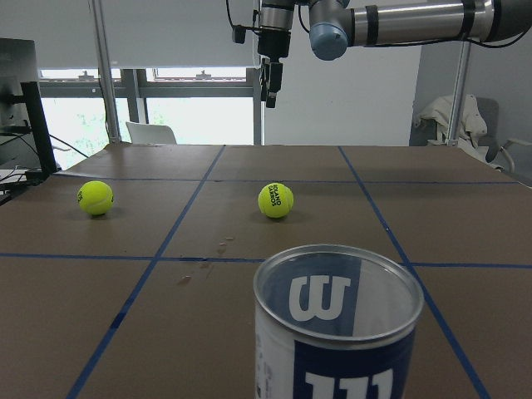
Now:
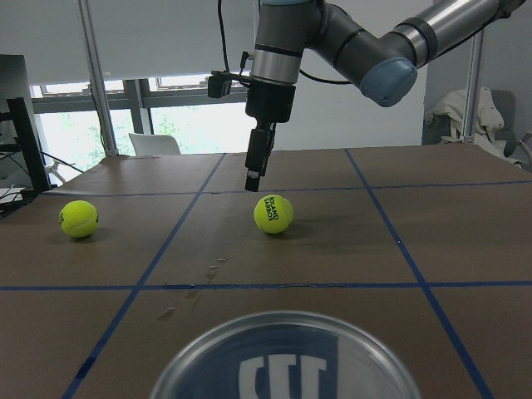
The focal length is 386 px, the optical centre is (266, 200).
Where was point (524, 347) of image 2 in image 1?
[489, 314]
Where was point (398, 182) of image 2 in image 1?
[387, 178]
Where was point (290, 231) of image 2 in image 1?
[290, 216]
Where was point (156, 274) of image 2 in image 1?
[171, 248]
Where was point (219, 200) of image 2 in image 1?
[222, 187]
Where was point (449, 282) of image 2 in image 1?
[429, 263]
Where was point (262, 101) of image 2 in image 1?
moved
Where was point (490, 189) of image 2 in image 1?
[470, 188]
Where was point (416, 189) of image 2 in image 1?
[403, 184]
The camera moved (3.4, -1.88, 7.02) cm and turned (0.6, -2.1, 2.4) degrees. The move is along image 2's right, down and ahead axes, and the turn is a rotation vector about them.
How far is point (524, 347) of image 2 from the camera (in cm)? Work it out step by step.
Same point in image 1: (489, 314)
Lens distortion: small
Without the rotation = (489, 314) rotated by (-0.6, 2.1, -2.4) degrees = (514, 311)
Shift in y = 311 - 347 = -36 px
Pixels from centre = 311 - 200 = 111 px
Depth = (focal length * move down - pixels from centre * move ahead) / shift = (386 * (-1.88) - 111 * 7.02) / (-36) = (-725.68 - 779.22) / (-36) = -1504.9 / (-36) = 41.8 cm
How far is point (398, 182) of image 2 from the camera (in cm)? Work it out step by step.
Same point in image 1: (387, 178)
Lens distortion: small
Without the rotation = (387, 178) rotated by (-0.6, 2.1, -2.4) degrees = (402, 176)
Shift in y = 176 - 182 = -6 px, too small to triangulate
Estimated depth: about 92.5 cm
